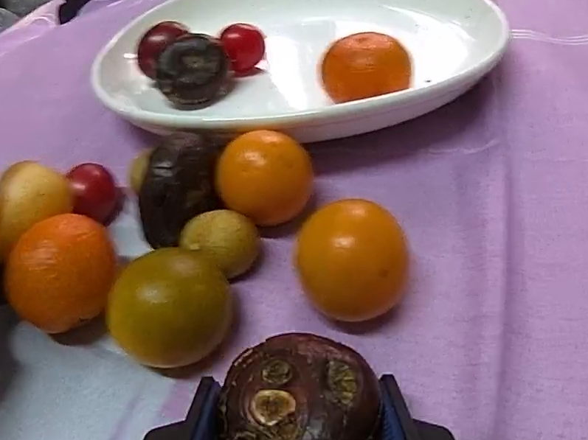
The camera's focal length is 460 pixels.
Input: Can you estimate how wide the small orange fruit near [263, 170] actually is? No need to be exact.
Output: 4 cm
